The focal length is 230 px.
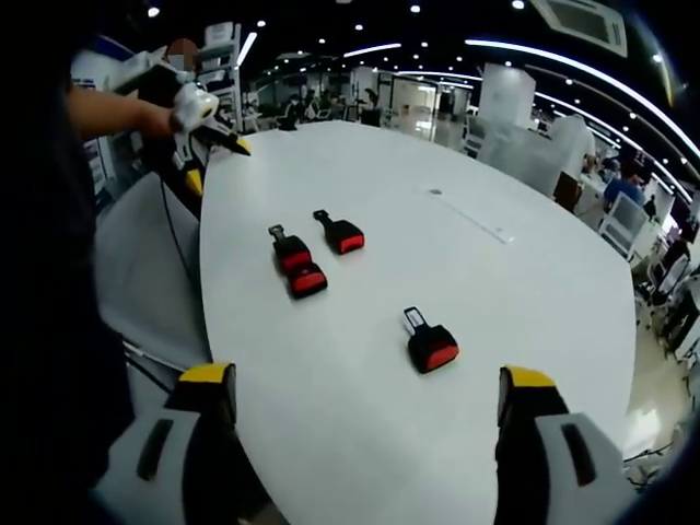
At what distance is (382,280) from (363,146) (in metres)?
0.878

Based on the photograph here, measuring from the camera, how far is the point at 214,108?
28.1cm

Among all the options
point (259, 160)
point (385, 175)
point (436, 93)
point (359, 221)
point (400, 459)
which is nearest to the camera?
point (400, 459)

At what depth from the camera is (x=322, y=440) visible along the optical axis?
0.185 metres

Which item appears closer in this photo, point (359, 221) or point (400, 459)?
point (400, 459)

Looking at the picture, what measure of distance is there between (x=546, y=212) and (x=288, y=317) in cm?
86.7

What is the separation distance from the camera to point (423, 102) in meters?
4.597

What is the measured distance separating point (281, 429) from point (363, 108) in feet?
19.082

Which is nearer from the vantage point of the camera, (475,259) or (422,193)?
(475,259)

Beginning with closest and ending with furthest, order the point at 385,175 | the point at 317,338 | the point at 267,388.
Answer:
the point at 267,388 → the point at 317,338 → the point at 385,175

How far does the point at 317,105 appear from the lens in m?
4.274

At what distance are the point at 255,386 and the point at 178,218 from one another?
1.414ft

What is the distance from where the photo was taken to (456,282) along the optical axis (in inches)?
13.87

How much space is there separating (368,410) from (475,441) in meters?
0.130

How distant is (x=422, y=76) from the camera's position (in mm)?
4206

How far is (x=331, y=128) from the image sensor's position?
1.422m

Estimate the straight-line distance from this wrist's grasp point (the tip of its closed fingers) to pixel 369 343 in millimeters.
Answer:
152

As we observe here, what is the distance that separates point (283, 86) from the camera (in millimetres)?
4004

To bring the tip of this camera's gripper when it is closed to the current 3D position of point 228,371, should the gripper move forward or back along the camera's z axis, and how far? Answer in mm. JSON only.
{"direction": "back", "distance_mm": 39}

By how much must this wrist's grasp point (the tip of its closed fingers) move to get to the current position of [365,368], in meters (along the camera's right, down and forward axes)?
(0.006, 0.055, 0.124)

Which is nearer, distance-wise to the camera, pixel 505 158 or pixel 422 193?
pixel 422 193

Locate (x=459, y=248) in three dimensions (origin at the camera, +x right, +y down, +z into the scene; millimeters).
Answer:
(199, -35, 417)

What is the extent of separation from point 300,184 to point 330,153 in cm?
34.8

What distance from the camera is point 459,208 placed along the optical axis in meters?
0.544

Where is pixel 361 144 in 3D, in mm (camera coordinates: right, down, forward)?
(21, -590, 1007)

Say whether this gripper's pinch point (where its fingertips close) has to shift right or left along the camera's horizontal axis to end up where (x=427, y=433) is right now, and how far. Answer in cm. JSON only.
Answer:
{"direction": "right", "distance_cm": 7.0}

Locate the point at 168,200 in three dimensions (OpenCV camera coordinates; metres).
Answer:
(-0.430, -0.152, 0.382)
